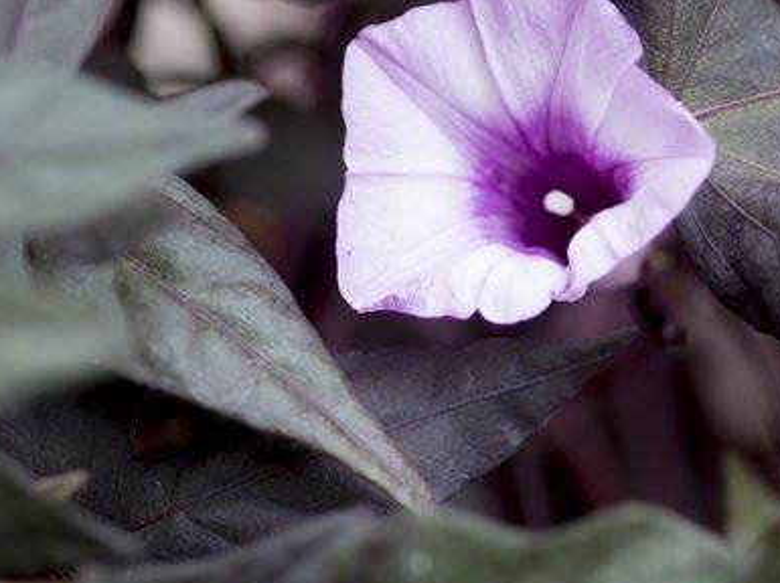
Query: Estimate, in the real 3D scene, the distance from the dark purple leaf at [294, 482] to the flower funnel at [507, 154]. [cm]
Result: 4.7 centimeters
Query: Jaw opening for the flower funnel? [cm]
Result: 4.1 centimeters
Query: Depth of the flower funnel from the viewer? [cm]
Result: 33.6 centimeters
